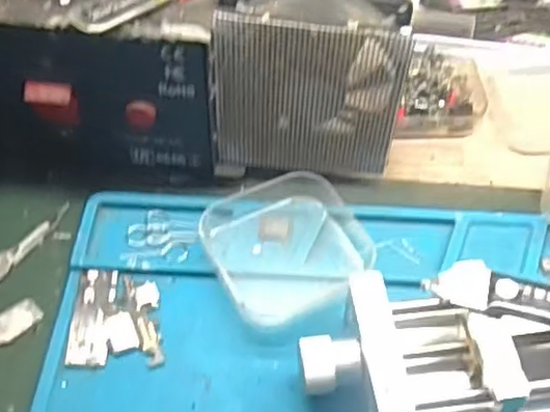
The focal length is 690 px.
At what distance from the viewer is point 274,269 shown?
11.47 inches

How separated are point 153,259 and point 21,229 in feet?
0.205

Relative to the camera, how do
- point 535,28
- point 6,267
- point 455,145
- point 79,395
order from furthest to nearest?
point 535,28, point 455,145, point 6,267, point 79,395

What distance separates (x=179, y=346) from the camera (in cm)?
27.6

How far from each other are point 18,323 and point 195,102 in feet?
0.377

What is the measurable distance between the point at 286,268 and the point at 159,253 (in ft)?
0.186

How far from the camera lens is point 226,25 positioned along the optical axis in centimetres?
27.0

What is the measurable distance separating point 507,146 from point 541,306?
0.128 metres

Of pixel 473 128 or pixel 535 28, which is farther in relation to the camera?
pixel 535 28

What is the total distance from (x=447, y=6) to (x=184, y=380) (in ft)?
0.916

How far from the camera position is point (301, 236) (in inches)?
12.11

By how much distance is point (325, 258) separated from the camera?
0.298 m

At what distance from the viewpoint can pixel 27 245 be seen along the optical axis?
0.307 meters

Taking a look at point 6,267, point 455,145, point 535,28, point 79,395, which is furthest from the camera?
point 535,28

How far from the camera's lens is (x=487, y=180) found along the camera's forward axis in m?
0.341

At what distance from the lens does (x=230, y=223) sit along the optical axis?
0.308 meters

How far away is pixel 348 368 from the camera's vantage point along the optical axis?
0.809ft

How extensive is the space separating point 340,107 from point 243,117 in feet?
0.143

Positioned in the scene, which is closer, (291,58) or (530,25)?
(291,58)

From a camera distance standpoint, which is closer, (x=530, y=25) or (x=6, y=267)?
(x=6, y=267)

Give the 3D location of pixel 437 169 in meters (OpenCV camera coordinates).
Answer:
(0.083, -0.019, 0.345)

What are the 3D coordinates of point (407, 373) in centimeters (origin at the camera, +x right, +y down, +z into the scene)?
(4.7, 5.9, 23.7)

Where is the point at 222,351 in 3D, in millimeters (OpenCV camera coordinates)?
(-21, 58, 273)
